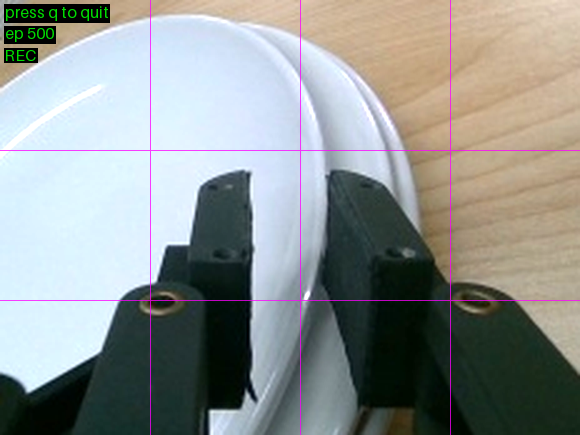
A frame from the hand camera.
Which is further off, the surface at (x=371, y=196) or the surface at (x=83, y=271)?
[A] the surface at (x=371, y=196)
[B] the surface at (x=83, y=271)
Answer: [B]
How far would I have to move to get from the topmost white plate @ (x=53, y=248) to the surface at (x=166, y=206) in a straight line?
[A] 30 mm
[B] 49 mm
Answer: [B]
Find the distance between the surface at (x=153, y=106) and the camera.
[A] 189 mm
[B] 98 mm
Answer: [A]
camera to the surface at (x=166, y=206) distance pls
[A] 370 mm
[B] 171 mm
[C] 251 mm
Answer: [B]
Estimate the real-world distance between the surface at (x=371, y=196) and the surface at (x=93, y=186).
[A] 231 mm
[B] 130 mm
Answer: [B]
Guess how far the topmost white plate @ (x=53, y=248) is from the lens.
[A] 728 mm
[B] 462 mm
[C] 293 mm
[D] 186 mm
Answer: [D]
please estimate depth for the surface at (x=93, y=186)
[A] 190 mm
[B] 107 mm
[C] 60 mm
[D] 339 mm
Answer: [A]
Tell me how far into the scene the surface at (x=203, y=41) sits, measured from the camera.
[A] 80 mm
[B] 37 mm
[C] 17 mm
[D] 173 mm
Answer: [D]
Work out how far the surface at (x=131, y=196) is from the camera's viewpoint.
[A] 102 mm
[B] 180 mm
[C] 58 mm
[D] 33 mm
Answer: [B]
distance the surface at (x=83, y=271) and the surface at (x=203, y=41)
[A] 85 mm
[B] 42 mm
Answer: [A]
